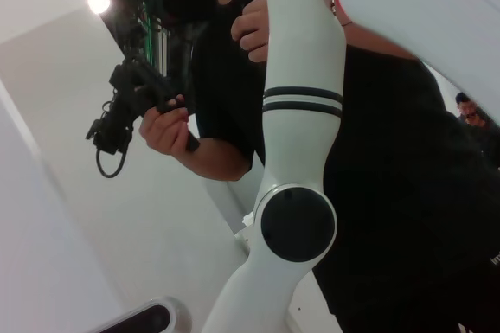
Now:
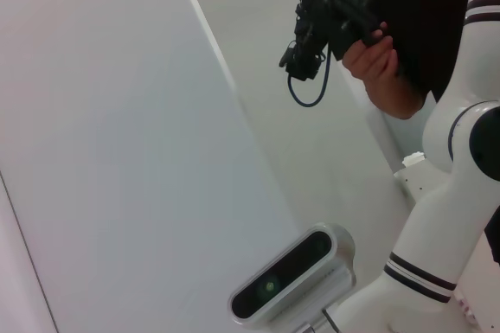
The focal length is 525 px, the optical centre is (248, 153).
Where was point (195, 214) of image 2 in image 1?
[8, 321]
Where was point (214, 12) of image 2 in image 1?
[32, 83]
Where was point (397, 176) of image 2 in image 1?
[238, 237]
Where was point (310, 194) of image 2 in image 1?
[152, 266]
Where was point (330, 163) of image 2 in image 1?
[170, 230]
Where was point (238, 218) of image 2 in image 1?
[60, 318]
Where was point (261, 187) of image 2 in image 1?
[86, 279]
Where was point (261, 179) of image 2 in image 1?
[85, 270]
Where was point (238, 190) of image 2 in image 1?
[58, 286]
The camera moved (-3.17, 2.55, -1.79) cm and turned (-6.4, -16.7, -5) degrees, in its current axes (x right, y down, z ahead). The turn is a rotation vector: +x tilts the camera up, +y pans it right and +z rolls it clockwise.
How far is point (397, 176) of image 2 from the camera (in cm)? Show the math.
Same point in image 1: (238, 237)
Lens distortion: small
With the camera's turn undone = (238, 237) rotated by (6.4, 16.7, 5) degrees = (389, 185)
Parallax in y = 185 − 176 = 9 px, too small to triangulate
Estimated depth ≈ 176.0 cm
